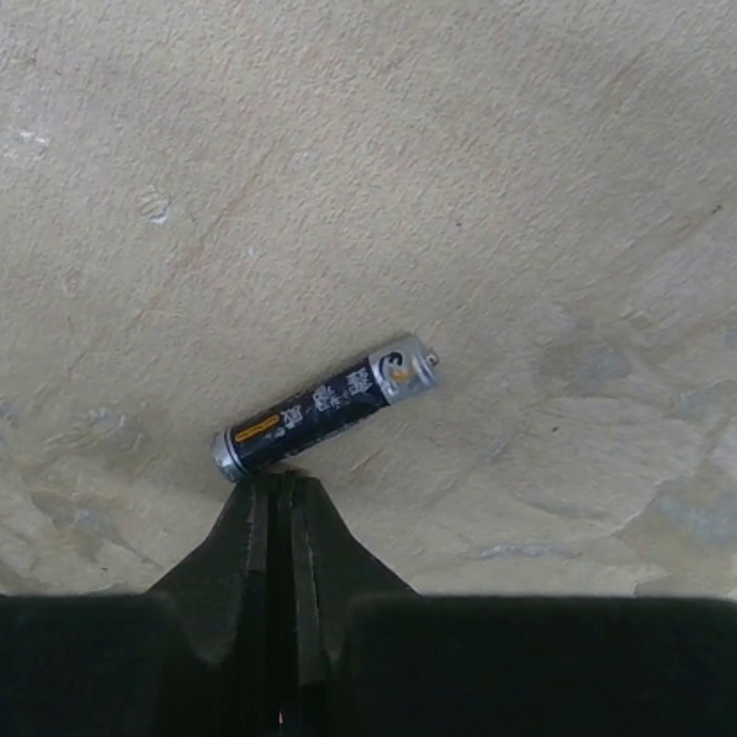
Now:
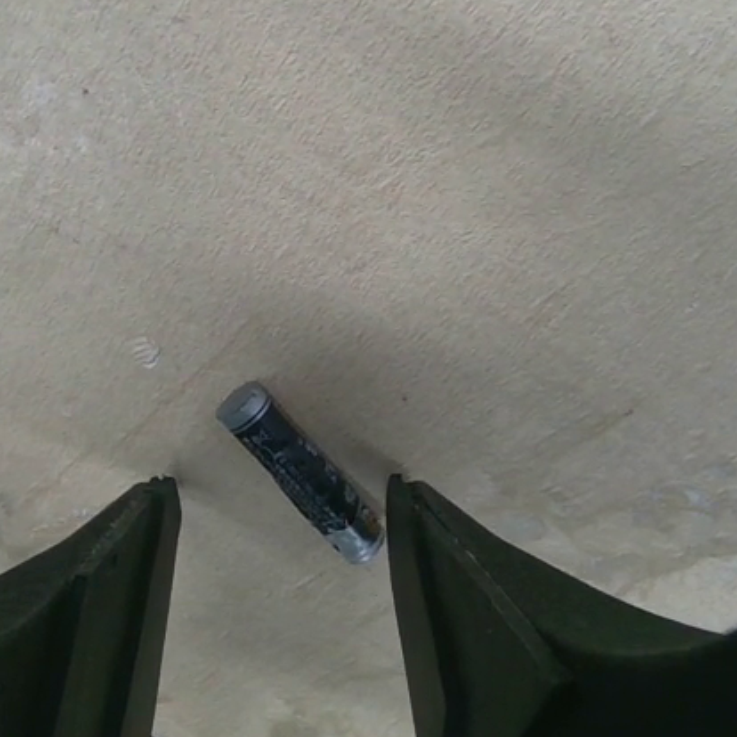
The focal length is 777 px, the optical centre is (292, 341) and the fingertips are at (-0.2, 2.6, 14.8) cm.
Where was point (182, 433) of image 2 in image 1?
[205, 300]
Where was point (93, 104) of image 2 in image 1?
out of view
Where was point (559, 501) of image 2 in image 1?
[642, 328]
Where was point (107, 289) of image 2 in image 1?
[101, 129]
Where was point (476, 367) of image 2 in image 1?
[538, 174]
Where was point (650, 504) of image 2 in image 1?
out of view
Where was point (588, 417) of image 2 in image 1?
[670, 220]
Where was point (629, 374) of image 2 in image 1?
[715, 160]
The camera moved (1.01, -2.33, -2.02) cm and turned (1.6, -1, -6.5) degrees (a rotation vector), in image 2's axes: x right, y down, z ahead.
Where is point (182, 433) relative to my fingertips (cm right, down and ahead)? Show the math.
Same point in image 1: (205, 300)
Lens distortion: small
Without the rotation = (205, 300) rotated by (-1.6, 1, 6.5) degrees = (223, 313)
Disparity in y = 313 - 433 = -120 px
Pixels from centre = 313 - 341 = -28 px
Depth = (focal length * move down - pixels from centre * move ahead) / disparity = (777 * (-2.33) - (-28) * (-2.02)) / (-120) = (-1810.41 - 56.56) / (-120) = -1866.97 / (-120) = 15.6 cm
Right of the camera = (x - centre x) * depth / focal length = (182 - 292) * 15.6 / 777 = -2.2 cm
Down from the camera = (y - centre y) * depth / focal length = (433 - 341) * 15.6 / 777 = 1.8 cm
From the fingertips = (right, down, depth) - fingertips = (-2.2, 1.8, 15.6) - (-0.2, 2.6, 14.8) = (-2.0, -0.8, 0.8) cm
Between the fingers? maybe
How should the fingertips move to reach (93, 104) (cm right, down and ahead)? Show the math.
Same point in image 1: out of view, so can't triangulate
Depth by eye: about 12.9 cm
Right of the camera = (x - centre x) * depth / focal length = (93 - 292) * 12.9 / 777 = -3.3 cm
Down from the camera = (y - centre y) * depth / focal length = (104 - 341) * 12.9 / 777 = -3.9 cm
From the fingertips = (right, down, depth) - fingertips = (-3.3, -3.9, 12.9) - (-0.2, 2.6, 14.8) = (-3.1, -6.5, -1.9) cm
Between the fingers? no
